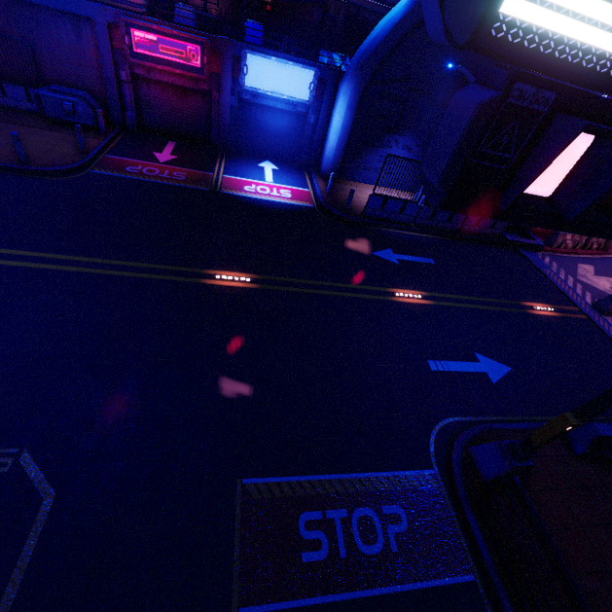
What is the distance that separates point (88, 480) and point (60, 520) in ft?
1.96

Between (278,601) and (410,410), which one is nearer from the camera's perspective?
(278,601)

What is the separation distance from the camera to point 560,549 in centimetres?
606

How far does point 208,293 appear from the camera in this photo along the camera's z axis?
30.2 feet

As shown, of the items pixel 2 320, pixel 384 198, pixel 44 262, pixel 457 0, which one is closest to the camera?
pixel 457 0

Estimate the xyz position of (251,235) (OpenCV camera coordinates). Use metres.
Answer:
(-2.08, -2.68, 11.90)

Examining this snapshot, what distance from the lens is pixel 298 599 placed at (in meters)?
4.85

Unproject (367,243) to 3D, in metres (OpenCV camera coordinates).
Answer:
(2.65, -2.70, 13.47)

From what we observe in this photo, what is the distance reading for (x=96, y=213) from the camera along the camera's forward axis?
423 inches

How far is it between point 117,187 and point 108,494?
445 inches

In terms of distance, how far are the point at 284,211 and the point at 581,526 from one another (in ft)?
43.7

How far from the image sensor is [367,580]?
5207mm

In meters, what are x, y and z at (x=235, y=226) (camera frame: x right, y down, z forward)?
(-2.73, -3.11, 12.14)

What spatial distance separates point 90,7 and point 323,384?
59.4ft

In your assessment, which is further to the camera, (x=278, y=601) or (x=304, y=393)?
(x=304, y=393)

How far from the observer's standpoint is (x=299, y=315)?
9367mm

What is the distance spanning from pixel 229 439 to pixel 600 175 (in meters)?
6.59

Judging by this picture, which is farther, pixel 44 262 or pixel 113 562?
pixel 44 262

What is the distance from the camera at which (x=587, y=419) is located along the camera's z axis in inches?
208

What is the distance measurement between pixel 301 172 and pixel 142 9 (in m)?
9.72

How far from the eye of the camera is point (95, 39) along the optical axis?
13977mm

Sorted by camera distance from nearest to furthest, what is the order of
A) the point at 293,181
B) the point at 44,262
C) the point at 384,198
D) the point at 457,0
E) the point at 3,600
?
the point at 457,0 < the point at 3,600 < the point at 44,262 < the point at 384,198 < the point at 293,181

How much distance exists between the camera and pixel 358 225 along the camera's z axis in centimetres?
1455
